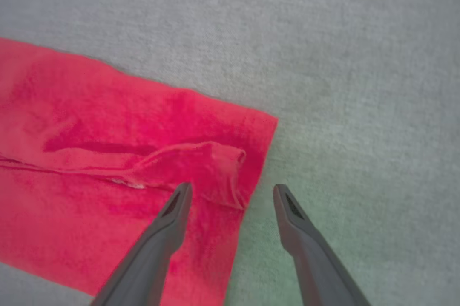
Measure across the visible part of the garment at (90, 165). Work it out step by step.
Actual span ~ 14.9 cm
Opposite edges: (55, 281), (119, 71)
Apparent span = sqrt((119 - 55)**2 + (281 - 71)**2) = 220 px
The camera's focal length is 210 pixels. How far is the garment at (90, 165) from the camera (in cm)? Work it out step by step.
Distance from the camera = focal length * actual span / apparent span = 210 * 14.9 / 220 = 14.2 cm
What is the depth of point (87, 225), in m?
0.134
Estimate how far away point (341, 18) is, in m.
0.130
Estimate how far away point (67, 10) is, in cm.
14.8
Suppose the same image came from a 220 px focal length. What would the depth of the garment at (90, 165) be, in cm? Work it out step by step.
Distance from the camera = focal length * actual span / apparent span = 220 * 14.9 / 220 = 14.9 cm
